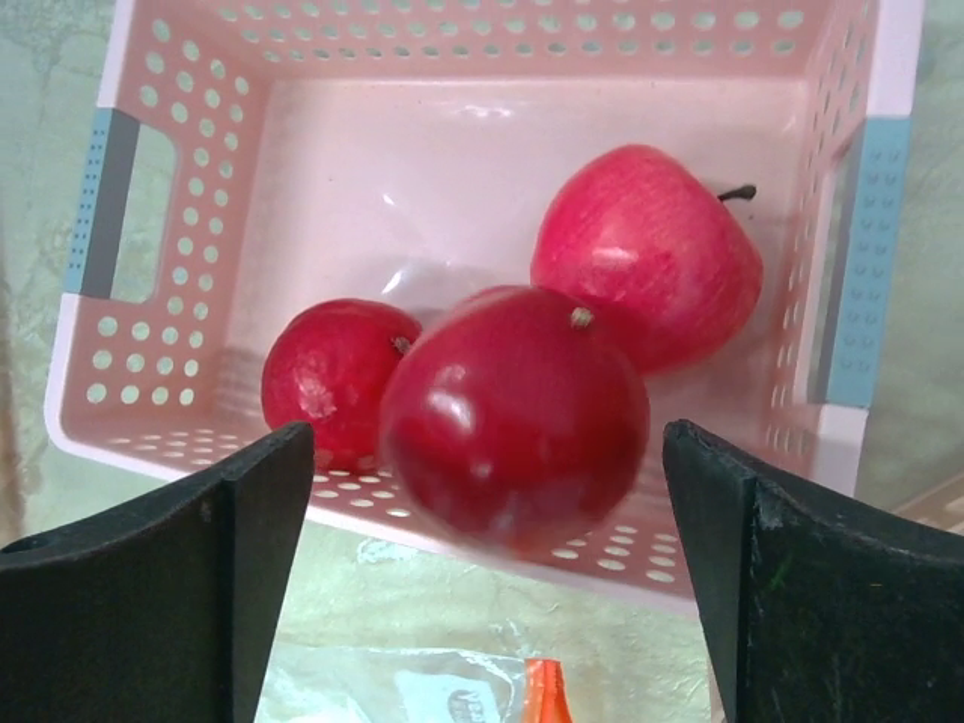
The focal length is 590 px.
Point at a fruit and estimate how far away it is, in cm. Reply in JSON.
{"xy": [637, 240], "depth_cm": 18.6}
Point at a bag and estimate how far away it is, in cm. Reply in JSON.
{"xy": [312, 684], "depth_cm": 29.2}
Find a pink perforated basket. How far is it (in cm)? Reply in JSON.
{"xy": [377, 149], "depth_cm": 29.7}
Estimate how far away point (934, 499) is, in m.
0.217
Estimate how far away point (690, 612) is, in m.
0.164
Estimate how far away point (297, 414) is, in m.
0.224
